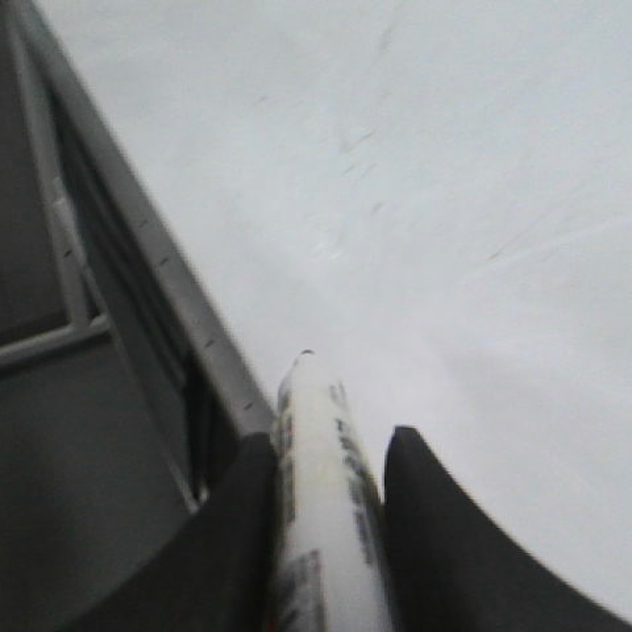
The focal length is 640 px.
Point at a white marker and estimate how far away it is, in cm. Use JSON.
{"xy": [332, 578], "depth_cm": 7.8}
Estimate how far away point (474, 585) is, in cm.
6.7
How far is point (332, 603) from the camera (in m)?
0.076
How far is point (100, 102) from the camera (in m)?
0.434
